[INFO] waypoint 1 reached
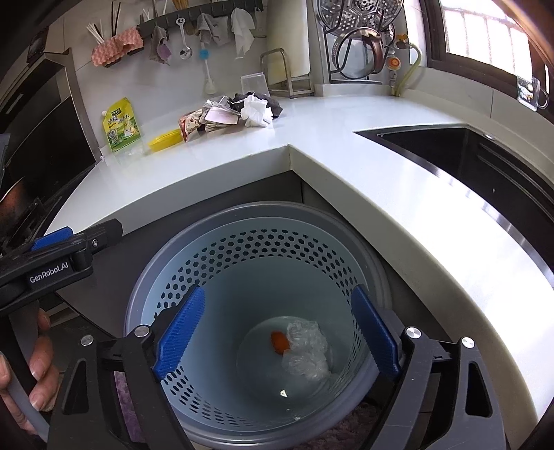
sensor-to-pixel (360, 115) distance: 324 millimeters
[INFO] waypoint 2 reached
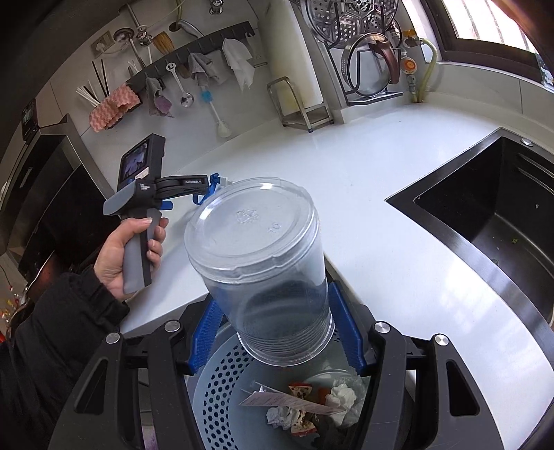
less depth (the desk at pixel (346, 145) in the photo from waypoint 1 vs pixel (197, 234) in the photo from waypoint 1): The desk at pixel (346, 145) in the photo from waypoint 1
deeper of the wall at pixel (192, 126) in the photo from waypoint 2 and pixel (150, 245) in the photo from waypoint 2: The wall at pixel (192, 126) in the photo from waypoint 2
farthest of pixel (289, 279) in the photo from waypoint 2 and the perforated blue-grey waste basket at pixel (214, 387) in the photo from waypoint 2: The perforated blue-grey waste basket at pixel (214, 387) in the photo from waypoint 2
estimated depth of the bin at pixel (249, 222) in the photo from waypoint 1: 279 millimeters
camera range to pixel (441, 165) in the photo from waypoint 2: 221 millimeters
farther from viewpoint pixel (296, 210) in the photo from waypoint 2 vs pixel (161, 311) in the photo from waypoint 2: Pixel (161, 311) in the photo from waypoint 2
